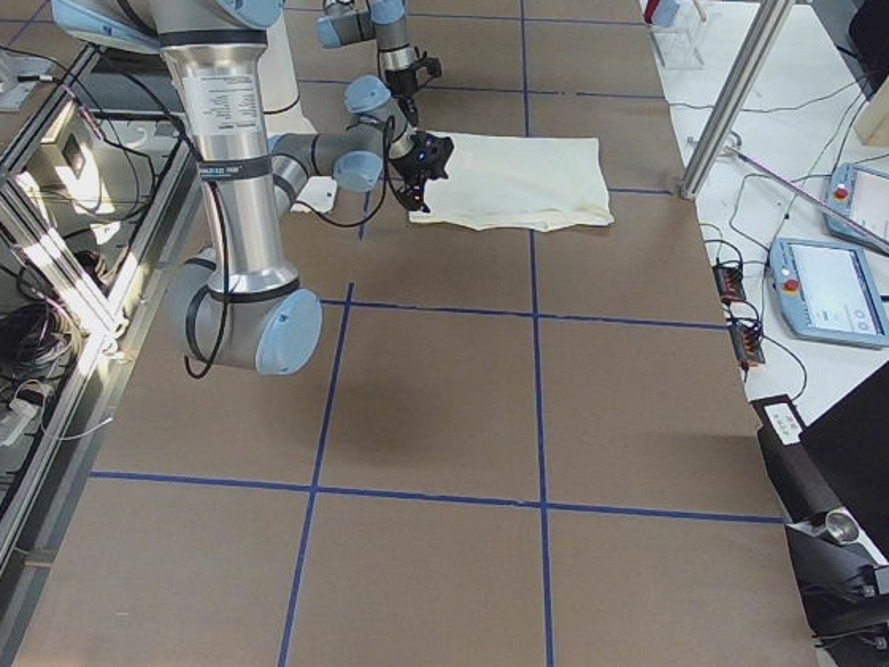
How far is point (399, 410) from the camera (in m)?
1.11
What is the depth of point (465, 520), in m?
0.99
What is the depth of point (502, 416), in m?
1.10
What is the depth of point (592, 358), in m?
1.18
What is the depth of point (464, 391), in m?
1.13
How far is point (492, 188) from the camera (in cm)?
145.5
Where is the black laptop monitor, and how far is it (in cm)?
(873, 450), 87.0 cm
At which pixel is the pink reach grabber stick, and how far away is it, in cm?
(734, 150), 168.0 cm
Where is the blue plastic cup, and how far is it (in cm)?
(665, 7), 194.8 cm
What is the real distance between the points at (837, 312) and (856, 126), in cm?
76.4
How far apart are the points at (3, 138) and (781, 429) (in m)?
2.03
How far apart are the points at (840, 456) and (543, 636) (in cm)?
55.4
